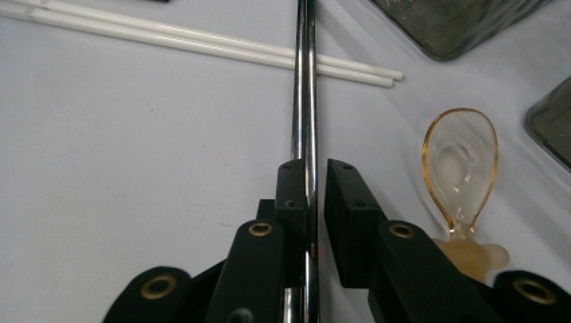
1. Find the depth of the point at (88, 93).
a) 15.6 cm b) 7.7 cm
a) 15.6 cm
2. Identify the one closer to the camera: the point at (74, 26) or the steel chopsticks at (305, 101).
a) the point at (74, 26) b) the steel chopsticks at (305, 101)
b) the steel chopsticks at (305, 101)
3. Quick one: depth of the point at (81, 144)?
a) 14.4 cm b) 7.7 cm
a) 14.4 cm
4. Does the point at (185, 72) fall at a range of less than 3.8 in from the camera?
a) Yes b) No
b) No
